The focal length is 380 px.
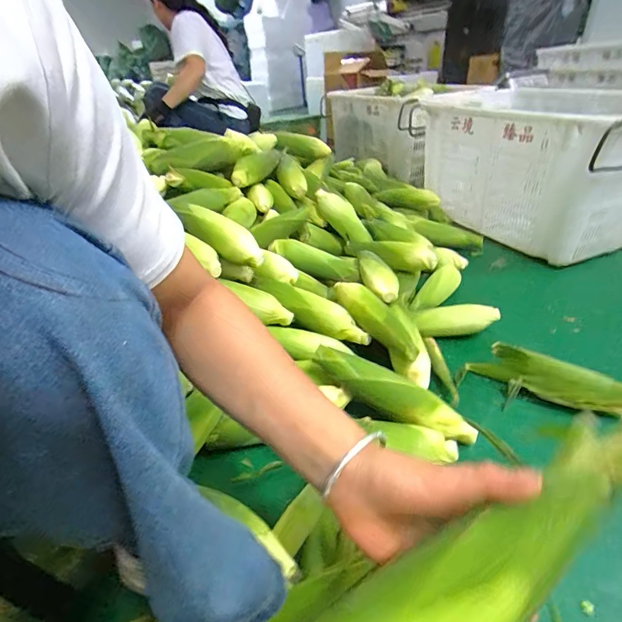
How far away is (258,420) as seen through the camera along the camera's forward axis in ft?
0.965

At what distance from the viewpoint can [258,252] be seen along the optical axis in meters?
0.694

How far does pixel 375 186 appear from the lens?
1303mm

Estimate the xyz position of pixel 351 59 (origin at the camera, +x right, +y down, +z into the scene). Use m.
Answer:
(0.231, -1.451, 2.165)

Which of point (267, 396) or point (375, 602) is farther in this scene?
point (267, 396)

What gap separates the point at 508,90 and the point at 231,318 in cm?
158.8

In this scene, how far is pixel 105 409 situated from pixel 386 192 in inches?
50.00

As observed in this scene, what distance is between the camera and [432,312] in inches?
30.82

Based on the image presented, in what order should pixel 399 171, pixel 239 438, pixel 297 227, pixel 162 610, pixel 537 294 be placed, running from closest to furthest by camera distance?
pixel 162 610 → pixel 239 438 → pixel 297 227 → pixel 537 294 → pixel 399 171

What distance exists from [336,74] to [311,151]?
1.540 metres

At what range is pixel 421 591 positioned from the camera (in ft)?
0.682

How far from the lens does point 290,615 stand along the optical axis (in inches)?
13.42

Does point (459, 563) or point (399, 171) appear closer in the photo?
point (459, 563)

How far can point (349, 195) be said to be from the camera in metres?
1.174

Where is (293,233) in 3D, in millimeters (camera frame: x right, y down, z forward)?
(-42, -187, 901)

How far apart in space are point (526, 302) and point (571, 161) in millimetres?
356

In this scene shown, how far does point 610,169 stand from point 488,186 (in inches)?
15.96

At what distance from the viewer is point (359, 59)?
80.06 inches

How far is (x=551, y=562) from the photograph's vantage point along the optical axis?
19.4cm

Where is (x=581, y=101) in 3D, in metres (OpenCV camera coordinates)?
(0.918, -0.711, 1.275)

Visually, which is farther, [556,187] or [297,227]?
[556,187]

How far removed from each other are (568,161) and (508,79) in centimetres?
70.1

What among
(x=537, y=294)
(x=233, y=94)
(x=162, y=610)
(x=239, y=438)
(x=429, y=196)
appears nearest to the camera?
(x=162, y=610)
